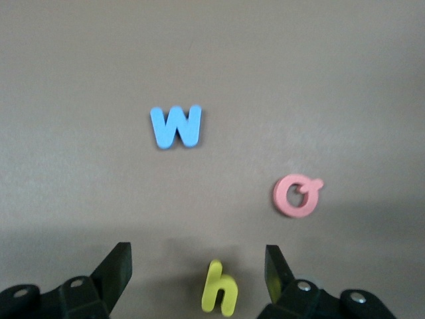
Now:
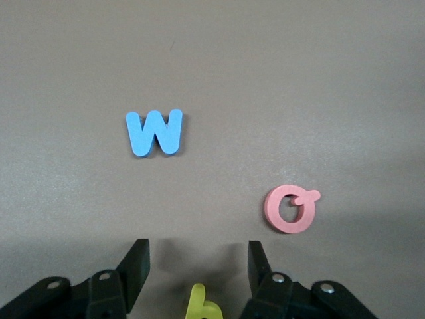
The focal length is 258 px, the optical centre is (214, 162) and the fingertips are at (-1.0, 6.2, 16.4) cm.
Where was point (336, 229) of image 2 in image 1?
[336, 214]
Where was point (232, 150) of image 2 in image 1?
[245, 143]
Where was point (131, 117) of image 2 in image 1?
[155, 113]
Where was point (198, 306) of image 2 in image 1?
[215, 278]
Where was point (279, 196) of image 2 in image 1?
[287, 184]
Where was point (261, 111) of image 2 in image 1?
[272, 108]
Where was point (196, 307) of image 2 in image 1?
[214, 280]
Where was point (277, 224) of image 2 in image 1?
[285, 209]
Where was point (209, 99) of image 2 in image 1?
[225, 96]
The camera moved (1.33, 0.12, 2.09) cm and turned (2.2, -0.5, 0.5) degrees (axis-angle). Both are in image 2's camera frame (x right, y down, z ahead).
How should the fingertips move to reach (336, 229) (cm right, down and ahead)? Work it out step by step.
Same point in image 1: (336, 214)
Lens distortion: small
With the camera's turn undone = (336, 214) rotated by (-2.2, 0.5, -0.5) degrees = (340, 224)
Parallax in y = 224 - 229 = -5 px, too small to triangulate
Estimated depth ~ 17.7 cm
Right of the camera = (x - centre x) * depth / focal length = (336 - 214) * 17.7 / 258 = 8.4 cm
Down from the camera = (y - centre y) * depth / focal length = (229 - 162) * 17.7 / 258 = 4.6 cm
From the fingertips = (right, down, depth) - fingertips = (8.4, 4.6, 17.7) - (-1.0, 6.2, 16.4) = (9.4, -1.6, 1.3) cm
Is that point where the fingertips would close? no
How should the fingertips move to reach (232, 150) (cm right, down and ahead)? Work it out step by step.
Same point in image 1: (245, 143)
Lens distortion: small
With the camera's turn undone = (245, 143) rotated by (-2.2, 0.5, -0.5) degrees = (247, 153)
Parallax in x = 247 - 232 = 15 px
Pixels from centre = 247 - 214 = 33 px
Depth = (focal length * move right - pixels from centre * move ahead) / parallax = (258 * 1.33 - 33 * 2.09) / 15 = (343.14 - 68.97) / 15 = 274.17 / 15 = 18.3 cm
Right of the camera = (x - centre x) * depth / focal length = (232 - 214) * 18.3 / 258 = 1.3 cm
Down from the camera = (y - centre y) * depth / focal length = (150 - 162) * 18.3 / 258 = -0.9 cm
From the fingertips = (right, down, depth) - fingertips = (1.3, -0.9, 18.3) - (-1.0, 6.2, 16.4) = (2.3, -7.1, 1.9) cm
Is that point where the fingertips would close? no
